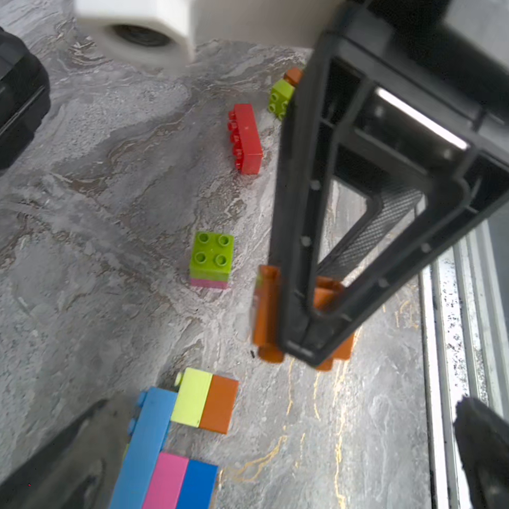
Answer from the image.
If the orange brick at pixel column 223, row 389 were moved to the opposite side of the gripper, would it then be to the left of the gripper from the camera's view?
no

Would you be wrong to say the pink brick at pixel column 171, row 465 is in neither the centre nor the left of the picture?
yes

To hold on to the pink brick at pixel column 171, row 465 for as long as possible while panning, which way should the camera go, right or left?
left

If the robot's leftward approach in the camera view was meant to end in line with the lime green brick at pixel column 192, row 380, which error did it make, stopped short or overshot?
stopped short

